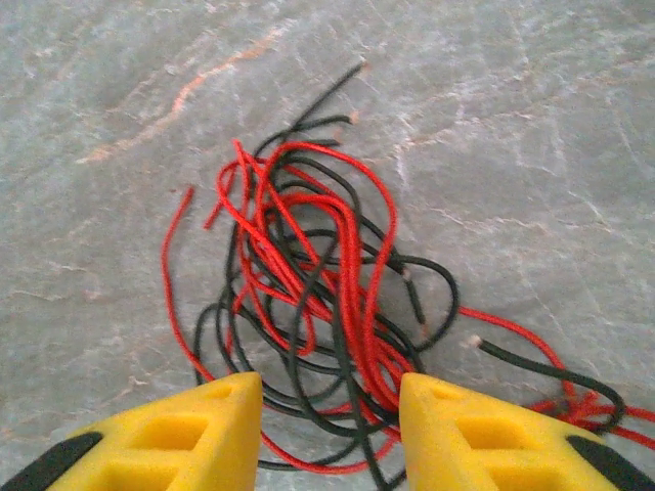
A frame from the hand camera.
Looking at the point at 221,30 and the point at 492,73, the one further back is the point at 221,30.
